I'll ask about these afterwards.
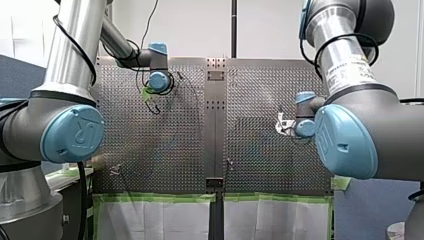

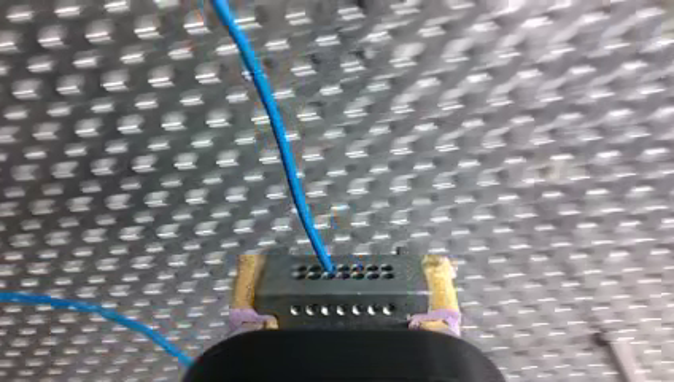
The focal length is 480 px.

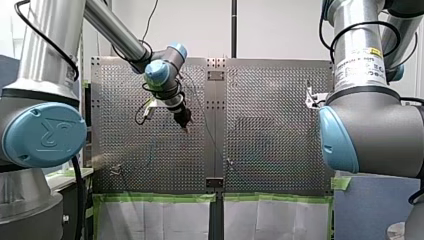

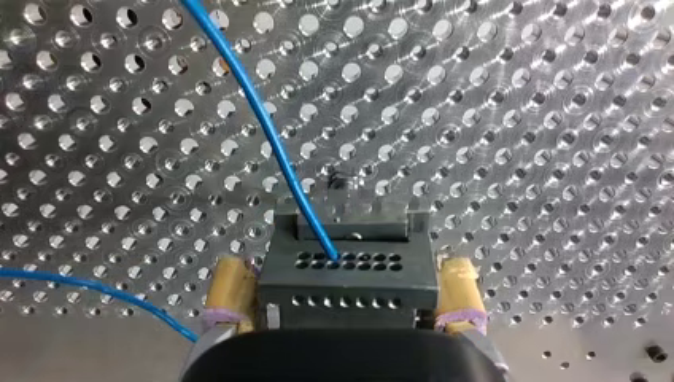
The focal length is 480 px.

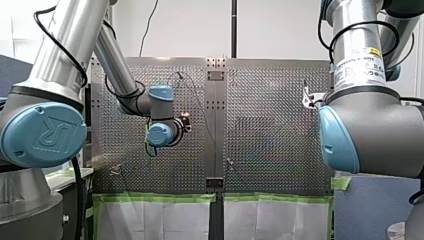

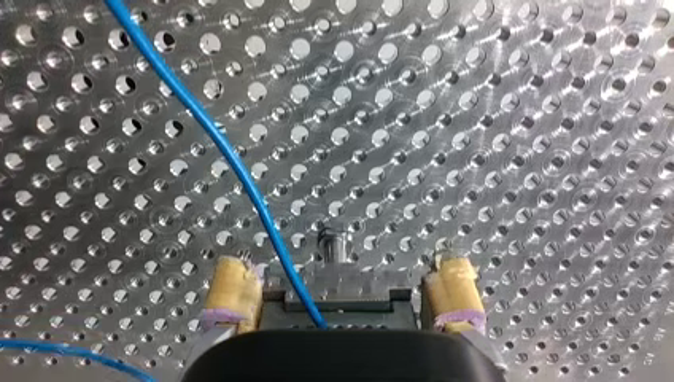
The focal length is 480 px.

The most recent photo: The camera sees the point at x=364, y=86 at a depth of 8.8 in.
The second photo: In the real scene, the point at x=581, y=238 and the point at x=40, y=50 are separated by 10.2 in, point to point.
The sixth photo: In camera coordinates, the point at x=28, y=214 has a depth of 9.8 in.
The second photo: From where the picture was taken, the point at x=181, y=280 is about 10.5 in away.
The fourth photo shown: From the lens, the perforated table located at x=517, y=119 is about 9.2 in away.
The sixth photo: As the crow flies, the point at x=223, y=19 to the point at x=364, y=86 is 2.7 in.
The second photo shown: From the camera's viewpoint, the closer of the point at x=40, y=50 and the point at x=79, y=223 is the point at x=40, y=50.
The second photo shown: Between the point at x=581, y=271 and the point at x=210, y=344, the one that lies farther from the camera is the point at x=210, y=344.
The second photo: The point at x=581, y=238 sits 9.4 in from the camera.
